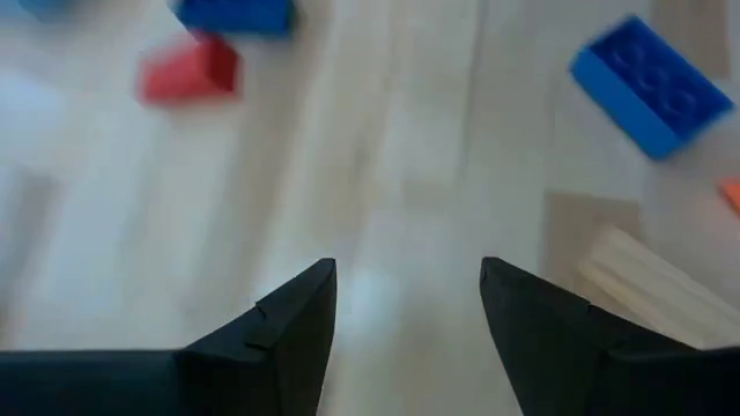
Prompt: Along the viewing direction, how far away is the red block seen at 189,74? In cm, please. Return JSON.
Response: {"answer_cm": 20.1}

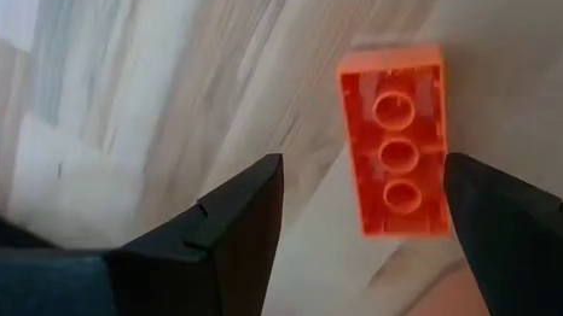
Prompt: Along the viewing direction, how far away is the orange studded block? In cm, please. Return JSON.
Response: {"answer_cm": 11.8}

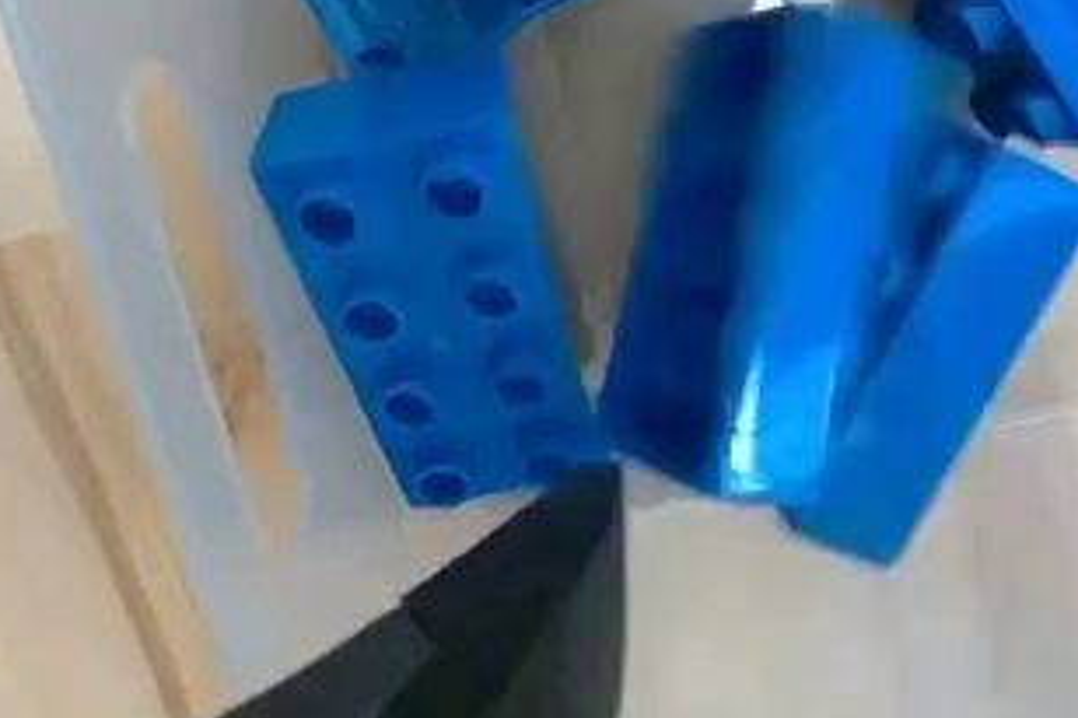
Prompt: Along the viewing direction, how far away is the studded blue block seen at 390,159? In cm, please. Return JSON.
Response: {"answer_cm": 13.5}

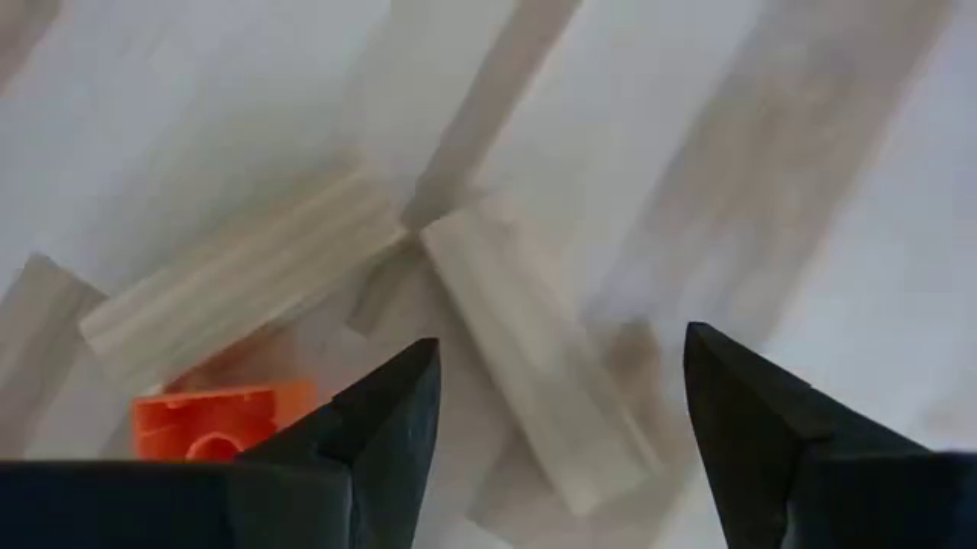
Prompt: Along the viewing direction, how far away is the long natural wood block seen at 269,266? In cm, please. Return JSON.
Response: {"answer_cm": 10.9}

